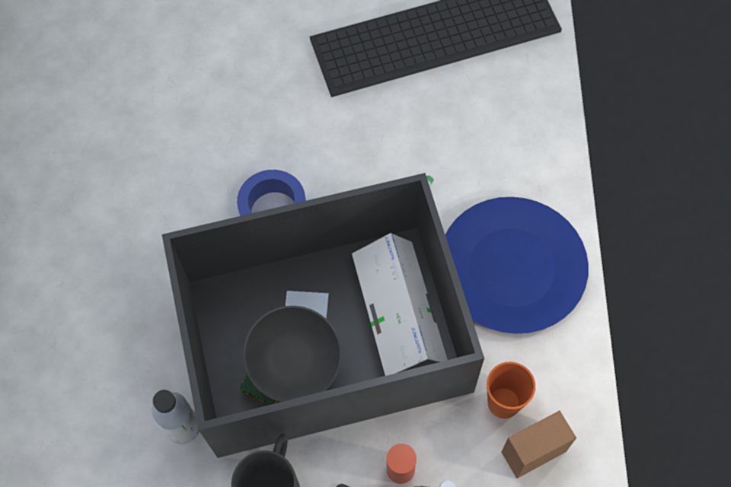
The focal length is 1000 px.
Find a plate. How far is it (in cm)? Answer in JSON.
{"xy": [518, 264], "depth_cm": 161.6}
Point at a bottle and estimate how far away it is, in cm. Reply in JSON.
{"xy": [174, 416], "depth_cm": 139.9}
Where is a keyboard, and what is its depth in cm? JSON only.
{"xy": [426, 39], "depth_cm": 178.4}
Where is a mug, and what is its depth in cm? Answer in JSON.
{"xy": [266, 468], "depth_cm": 148.6}
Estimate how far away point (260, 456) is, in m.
1.415
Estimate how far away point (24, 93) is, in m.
1.770
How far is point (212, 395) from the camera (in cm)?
153.4
